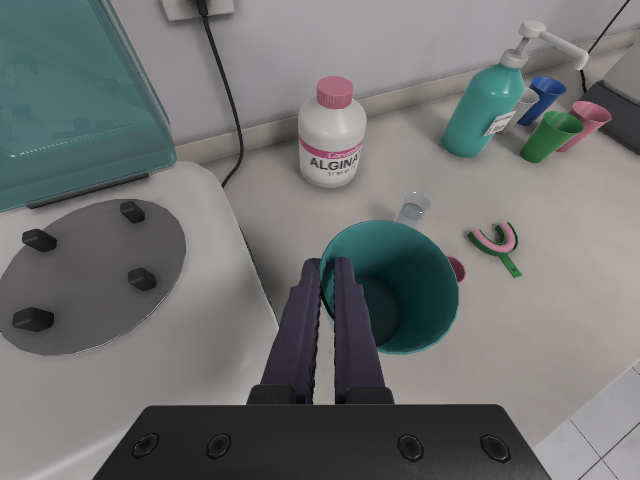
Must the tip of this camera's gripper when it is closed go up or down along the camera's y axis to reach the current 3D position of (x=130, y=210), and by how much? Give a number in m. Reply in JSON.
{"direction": "up", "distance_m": 0.045}

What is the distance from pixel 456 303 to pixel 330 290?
3.63 inches

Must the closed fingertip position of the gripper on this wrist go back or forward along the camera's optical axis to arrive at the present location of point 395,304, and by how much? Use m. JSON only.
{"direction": "forward", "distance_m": 0.042}

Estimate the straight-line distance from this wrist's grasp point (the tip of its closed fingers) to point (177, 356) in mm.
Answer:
124

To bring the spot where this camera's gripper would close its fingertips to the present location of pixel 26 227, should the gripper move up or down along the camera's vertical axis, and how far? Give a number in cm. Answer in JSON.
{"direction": "up", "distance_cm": 3.1}

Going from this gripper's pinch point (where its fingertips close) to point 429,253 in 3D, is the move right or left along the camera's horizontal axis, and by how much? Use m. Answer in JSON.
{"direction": "right", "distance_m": 0.066}

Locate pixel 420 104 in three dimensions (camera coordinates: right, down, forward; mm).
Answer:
(250, -337, 620)

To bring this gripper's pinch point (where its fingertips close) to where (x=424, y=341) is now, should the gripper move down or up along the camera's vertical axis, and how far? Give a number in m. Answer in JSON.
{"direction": "down", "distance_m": 0.036}

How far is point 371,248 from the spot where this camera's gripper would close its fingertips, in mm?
42

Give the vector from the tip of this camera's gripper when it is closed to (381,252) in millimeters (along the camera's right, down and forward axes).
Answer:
(41, -10, 24)

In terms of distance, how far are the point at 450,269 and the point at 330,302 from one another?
0.318 feet

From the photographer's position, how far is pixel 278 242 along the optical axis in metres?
0.406

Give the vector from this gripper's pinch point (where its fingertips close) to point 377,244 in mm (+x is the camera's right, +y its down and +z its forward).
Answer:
(37, -16, 17)

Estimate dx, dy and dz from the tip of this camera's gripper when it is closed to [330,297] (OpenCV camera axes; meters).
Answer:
(0.003, 0.029, 0.043)

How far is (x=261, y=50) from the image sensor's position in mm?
387

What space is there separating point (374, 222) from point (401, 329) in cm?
8.9

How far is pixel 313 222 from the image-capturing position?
1.407 ft

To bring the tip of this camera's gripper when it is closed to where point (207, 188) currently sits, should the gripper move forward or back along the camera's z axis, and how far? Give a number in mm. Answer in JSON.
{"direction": "forward", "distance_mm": 91}

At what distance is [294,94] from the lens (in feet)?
1.535

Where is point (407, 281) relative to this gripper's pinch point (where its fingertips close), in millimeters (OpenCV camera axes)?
(62, 13, 26)
